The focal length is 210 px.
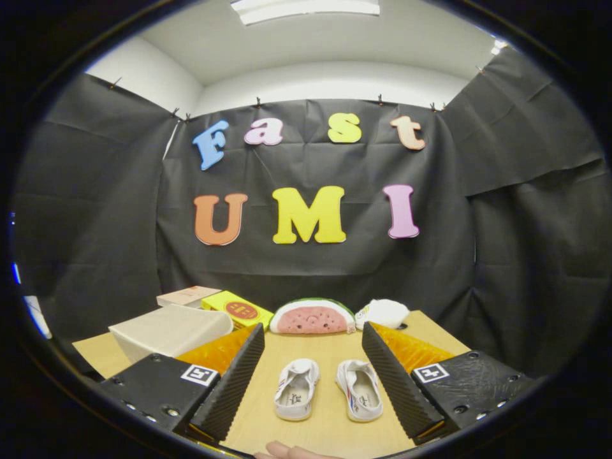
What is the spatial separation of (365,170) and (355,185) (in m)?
0.115

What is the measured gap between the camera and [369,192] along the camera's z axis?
39.41 inches

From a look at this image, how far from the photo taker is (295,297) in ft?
3.145

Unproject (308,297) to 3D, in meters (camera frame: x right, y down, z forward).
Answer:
(0.008, 0.379, 0.953)

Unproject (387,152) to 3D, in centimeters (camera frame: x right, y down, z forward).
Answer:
(44.5, -49.9, 100.5)

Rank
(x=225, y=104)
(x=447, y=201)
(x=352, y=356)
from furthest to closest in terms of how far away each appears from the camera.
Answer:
(x=225, y=104) → (x=447, y=201) → (x=352, y=356)

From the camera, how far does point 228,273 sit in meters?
1.013

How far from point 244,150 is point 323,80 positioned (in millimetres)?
881

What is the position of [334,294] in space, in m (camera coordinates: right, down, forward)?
(0.135, 0.364, 0.945)

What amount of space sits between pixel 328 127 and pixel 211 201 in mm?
834

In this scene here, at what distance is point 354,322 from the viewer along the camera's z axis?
64.9 cm

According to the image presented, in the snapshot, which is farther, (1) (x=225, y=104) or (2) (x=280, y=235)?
(1) (x=225, y=104)

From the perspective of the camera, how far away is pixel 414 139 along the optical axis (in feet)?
3.244

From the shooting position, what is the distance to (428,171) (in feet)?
3.097

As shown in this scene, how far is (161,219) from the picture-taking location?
1.059 meters

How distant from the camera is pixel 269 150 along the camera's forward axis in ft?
3.535

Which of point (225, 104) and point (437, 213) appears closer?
point (437, 213)

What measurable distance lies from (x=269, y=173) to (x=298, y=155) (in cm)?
19.4

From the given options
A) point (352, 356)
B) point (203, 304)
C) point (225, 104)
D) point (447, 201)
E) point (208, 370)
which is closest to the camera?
point (208, 370)

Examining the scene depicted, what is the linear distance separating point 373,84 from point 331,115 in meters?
0.543

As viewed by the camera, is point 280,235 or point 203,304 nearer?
point 203,304

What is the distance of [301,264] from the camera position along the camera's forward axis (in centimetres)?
98.6

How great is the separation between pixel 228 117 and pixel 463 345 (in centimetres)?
181.8
